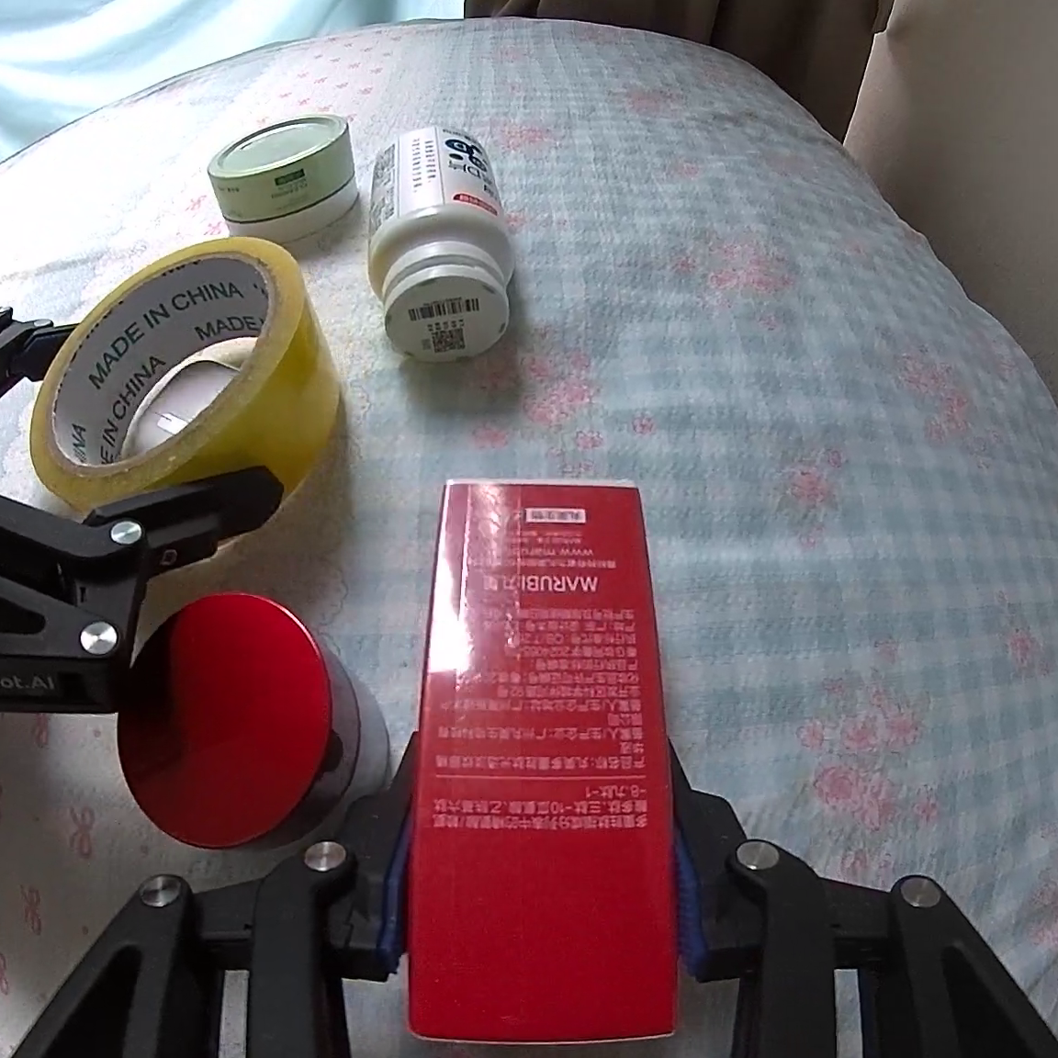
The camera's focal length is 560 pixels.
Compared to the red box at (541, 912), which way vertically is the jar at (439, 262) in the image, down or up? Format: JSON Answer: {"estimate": "up"}
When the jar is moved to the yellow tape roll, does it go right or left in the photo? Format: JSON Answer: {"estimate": "left"}
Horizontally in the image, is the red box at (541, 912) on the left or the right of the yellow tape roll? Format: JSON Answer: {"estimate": "right"}
